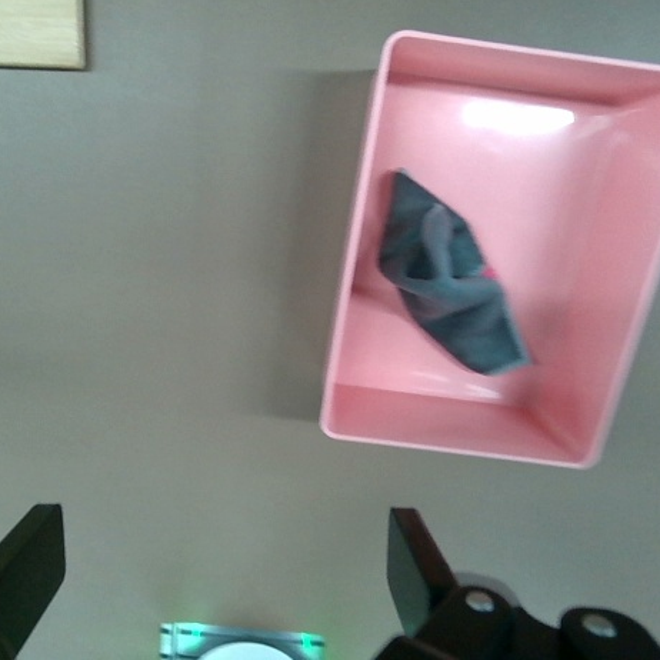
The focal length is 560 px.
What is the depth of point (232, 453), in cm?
59.3
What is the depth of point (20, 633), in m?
0.124
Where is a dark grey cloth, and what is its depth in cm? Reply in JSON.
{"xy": [430, 256], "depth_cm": 45.3}
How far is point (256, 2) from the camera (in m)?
0.476
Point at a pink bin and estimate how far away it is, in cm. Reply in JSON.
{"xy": [565, 153], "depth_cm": 50.5}
